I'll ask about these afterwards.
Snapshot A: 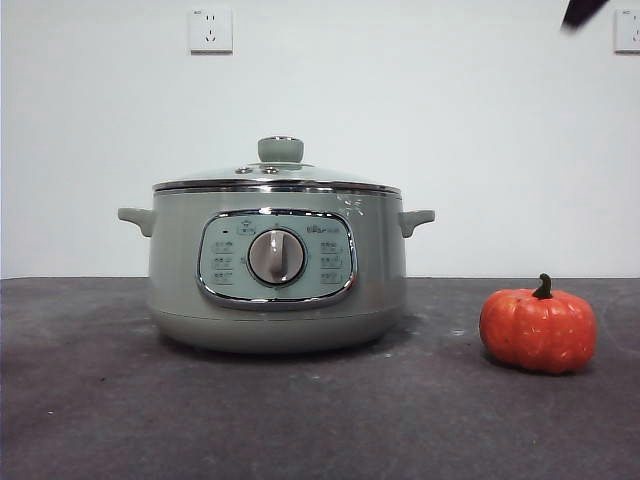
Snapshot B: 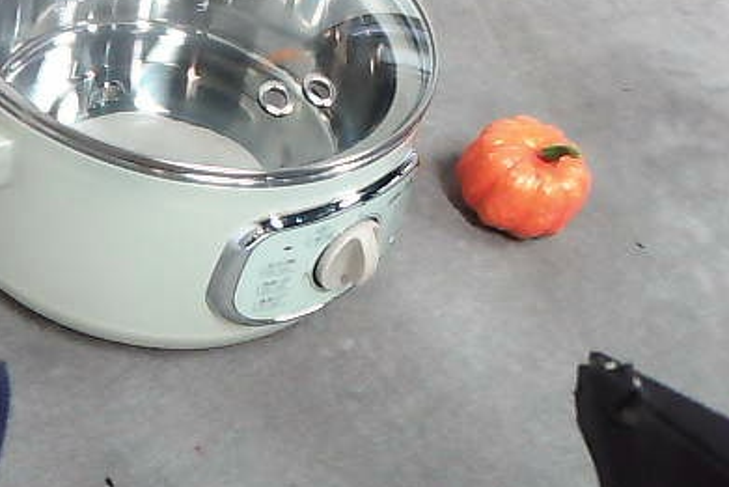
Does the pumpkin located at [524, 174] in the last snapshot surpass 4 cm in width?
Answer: Yes.
